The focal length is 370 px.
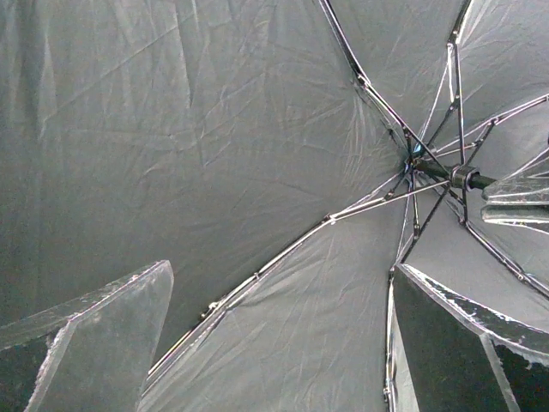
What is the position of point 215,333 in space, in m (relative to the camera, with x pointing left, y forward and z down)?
(0.055, 0.354, 0.121)

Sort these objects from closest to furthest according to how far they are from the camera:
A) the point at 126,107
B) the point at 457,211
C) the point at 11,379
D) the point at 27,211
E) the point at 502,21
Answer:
the point at 11,379
the point at 27,211
the point at 126,107
the point at 457,211
the point at 502,21

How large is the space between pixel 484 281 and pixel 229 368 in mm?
312

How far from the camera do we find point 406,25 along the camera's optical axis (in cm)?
45.9

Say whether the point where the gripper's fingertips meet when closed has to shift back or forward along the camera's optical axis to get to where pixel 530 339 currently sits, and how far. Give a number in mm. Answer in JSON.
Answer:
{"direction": "back", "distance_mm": 78}

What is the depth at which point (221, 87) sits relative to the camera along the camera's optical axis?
15.44 inches

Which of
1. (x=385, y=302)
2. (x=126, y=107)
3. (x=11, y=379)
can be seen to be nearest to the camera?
(x=11, y=379)

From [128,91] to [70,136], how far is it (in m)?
0.068

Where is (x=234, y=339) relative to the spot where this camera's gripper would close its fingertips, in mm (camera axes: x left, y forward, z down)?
(41, 209, 103)

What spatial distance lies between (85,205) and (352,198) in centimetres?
26.4

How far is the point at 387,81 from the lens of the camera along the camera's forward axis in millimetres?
440

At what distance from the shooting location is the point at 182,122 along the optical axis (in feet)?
1.239

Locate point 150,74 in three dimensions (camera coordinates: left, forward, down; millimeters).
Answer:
(123, 378, -132)

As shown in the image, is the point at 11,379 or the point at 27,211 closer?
the point at 11,379

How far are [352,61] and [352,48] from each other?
0.059 ft

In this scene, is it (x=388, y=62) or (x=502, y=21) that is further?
(x=502, y=21)

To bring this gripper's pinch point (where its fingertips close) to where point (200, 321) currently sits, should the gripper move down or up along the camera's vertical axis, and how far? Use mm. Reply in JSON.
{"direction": "down", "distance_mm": 84}

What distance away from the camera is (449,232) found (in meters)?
0.427

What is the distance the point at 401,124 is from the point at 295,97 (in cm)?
13.2

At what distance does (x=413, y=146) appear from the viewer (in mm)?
433

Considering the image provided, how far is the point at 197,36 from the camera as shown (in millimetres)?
395

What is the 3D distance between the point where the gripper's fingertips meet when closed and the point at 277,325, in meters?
0.239

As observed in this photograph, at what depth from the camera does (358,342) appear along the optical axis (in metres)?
0.384

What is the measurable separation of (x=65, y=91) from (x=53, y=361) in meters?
0.345

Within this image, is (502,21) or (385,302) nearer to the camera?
(385,302)

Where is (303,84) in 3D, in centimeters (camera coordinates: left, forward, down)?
(-3.3, 41.4, -13.6)

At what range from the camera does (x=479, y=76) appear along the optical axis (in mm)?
473
